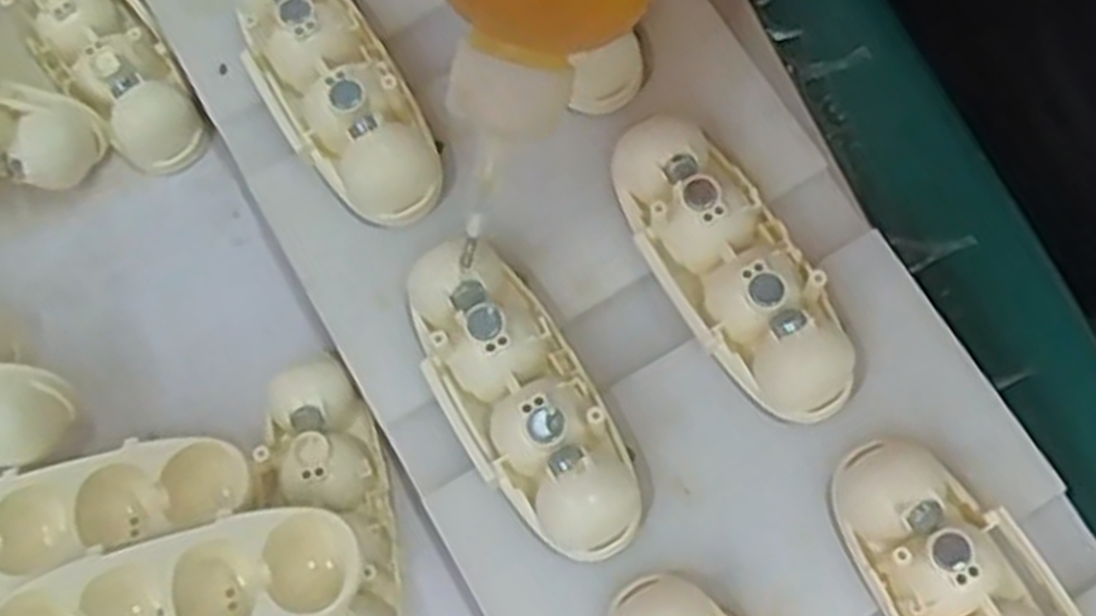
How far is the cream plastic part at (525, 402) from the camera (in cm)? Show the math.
Endpoints: (425, 254), (614, 556)
Real span: about 6.3 cm
Span in the image = sqrt((614 - 425)^2 + (556 - 254)^2) = 356 px
Focal length: about 1130 px
Depth = focal length * real span / span in the image = 1130 * 6.3 / 356 = 20.0 cm
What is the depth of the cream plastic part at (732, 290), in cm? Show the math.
Endpoints: (624, 133), (841, 410)
Real span: about 6.4 cm
Span in the image = sqrt((841 - 624)^2 + (410 - 133)^2) = 352 px
Depth = focal length * real span / span in the image = 1130 * 6.4 / 352 = 20.5 cm
